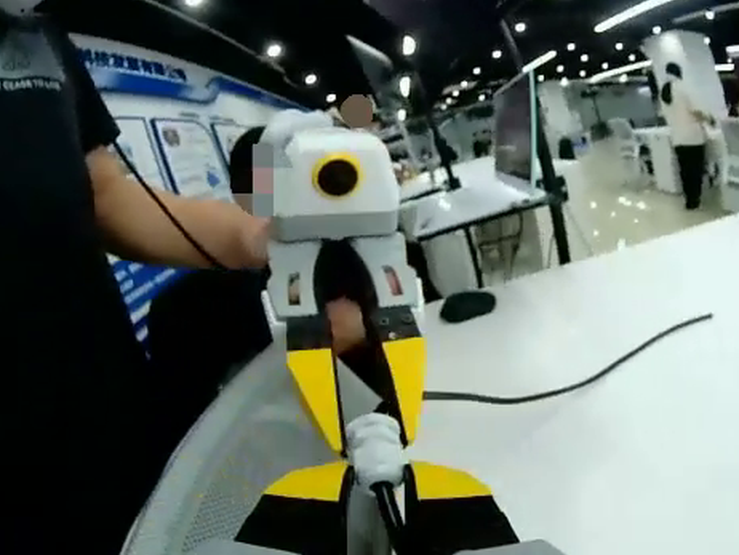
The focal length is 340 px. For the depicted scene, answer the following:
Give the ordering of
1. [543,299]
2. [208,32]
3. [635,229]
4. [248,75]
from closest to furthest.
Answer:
[543,299], [208,32], [635,229], [248,75]

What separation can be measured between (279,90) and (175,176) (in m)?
2.603

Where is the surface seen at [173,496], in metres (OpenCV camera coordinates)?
(-0.137, 0.149, 0.169)

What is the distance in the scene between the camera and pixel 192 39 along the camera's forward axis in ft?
5.901

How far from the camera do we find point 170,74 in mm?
1730

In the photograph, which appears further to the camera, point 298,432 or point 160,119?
point 160,119

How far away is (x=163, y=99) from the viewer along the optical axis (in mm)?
1659

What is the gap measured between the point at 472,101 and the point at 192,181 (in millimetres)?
4809

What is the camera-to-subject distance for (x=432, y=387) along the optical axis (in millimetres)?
421

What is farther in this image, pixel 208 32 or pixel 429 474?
pixel 208 32

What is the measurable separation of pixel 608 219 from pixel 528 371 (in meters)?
3.343

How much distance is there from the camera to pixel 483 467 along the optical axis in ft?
0.906

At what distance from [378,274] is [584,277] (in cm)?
51.2

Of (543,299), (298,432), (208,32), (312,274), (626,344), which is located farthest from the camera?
(208,32)

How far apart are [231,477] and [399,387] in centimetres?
17.4

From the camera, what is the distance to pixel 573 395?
313 millimetres

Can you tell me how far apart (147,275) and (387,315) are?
5.147ft

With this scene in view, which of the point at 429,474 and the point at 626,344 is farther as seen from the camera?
the point at 626,344

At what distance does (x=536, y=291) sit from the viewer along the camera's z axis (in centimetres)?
55.1

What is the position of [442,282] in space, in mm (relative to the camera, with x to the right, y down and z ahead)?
(419, 25, 1923)

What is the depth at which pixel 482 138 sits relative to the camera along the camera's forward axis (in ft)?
16.655

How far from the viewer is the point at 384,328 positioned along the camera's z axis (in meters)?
0.177

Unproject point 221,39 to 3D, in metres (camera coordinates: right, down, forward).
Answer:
(-1.192, -1.985, 2.078)
